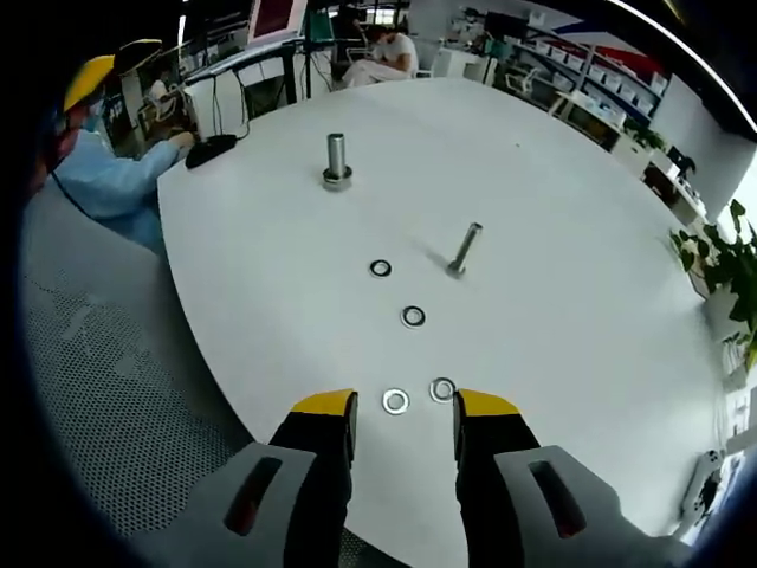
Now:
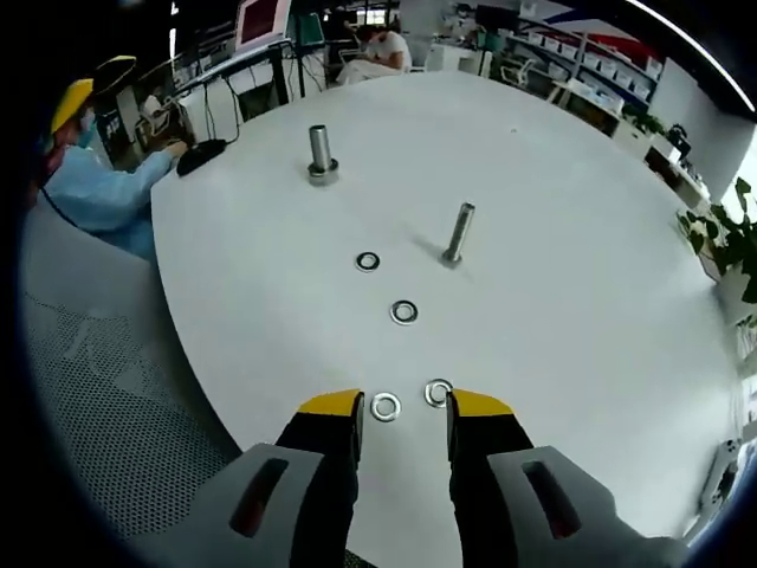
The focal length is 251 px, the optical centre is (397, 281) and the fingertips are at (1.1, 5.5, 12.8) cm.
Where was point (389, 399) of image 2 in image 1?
[398, 395]
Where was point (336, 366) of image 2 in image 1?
[346, 365]
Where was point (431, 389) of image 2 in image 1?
[435, 387]
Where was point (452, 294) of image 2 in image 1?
[457, 302]
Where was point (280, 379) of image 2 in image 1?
[294, 374]
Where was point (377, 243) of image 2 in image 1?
[389, 251]
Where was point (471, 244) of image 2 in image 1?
[476, 256]
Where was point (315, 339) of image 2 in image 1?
[328, 339]
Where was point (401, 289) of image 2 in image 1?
[410, 295]
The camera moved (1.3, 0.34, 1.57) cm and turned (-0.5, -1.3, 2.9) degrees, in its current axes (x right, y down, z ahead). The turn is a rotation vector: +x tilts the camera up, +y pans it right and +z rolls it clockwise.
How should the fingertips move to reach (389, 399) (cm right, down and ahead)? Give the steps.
Same point in image 1: (398, 395)
Lens distortion: small
Without the rotation = (398, 395) rotated by (0.5, 1.3, -2.9) degrees = (409, 392)
Shift in x = 409 - 389 = 20 px
Pixels from centre = 409 - 397 = 12 px
Depth = (focal length × move right - pixels from centre × move ahead) / shift = (251 × 1.3 - 12 × 1.57) / 20 = (326.3 - 18.84) / 20 = 307.46 / 20 = 15.4 cm
Right of the camera ≈ -0.6 cm
Down from the camera ≈ 7.9 cm
Offset = (right, down, depth) - fingertips = (-0.6, 7.9, 15.4) - (1.1, 5.5, 12.8) = (-1.7, 2.4, 2.6) cm
If I closed now, would that point be between the fingertips? no
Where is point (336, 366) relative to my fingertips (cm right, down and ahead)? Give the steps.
Same point in image 1: (346, 365)
Lens distortion: too large to triangulate
Estimated depth ≈ 15.4 cm
Right of the camera ≈ -4.0 cm
Down from the camera ≈ 5.5 cm
Offset = (right, down, depth) - fingertips = (-4.0, 5.5, 15.4) - (1.1, 5.5, 12.8) = (-5.1, 0.0, 2.6) cm
If I closed now, would that point be between the fingertips? no
